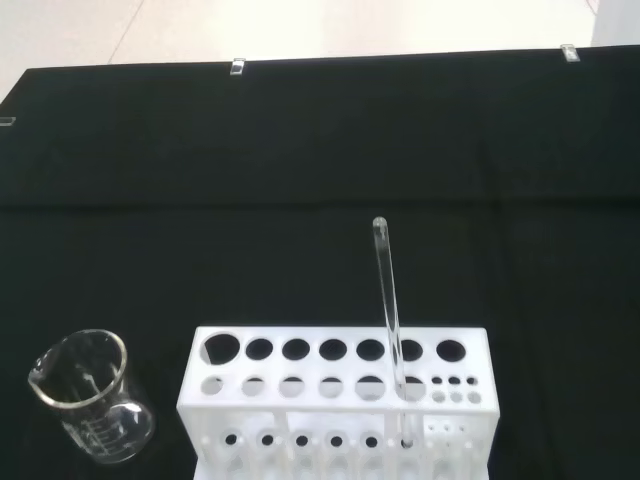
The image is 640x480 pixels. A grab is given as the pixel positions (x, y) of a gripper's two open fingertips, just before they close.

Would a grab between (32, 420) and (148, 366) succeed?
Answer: Yes

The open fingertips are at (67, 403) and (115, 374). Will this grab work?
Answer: No

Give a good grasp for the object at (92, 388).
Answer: [[35, 423], [144, 355]]

